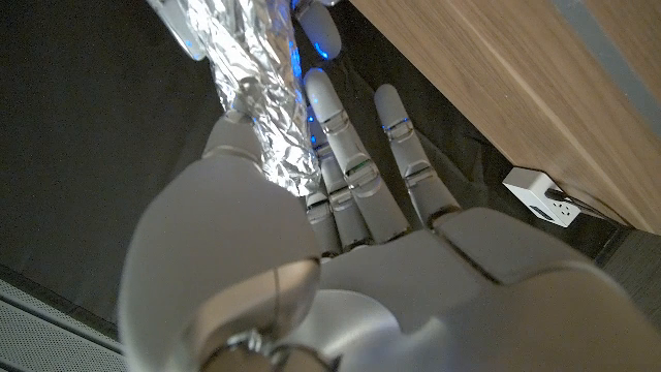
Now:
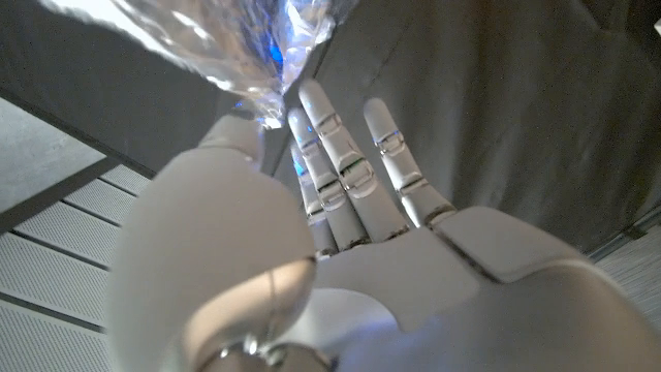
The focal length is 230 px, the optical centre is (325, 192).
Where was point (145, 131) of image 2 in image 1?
[58, 249]
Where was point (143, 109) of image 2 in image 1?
[62, 226]
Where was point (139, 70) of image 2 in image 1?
[70, 190]
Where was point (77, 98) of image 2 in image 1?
out of view
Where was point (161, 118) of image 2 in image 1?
[83, 236]
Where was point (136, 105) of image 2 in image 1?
[55, 223]
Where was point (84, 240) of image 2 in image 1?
out of view
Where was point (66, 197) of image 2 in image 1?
out of view
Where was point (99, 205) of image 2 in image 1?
out of view
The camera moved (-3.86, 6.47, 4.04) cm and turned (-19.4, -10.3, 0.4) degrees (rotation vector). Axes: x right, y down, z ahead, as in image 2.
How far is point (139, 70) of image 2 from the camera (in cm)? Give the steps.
In image 1: (70, 190)
Lens distortion: small, but non-square pixels can throw off triangulation
Estimated depth ~ 47.7 cm
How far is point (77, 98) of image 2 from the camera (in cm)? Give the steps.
In image 1: out of view, so can't triangulate
Estimated depth ~ 53.0 cm
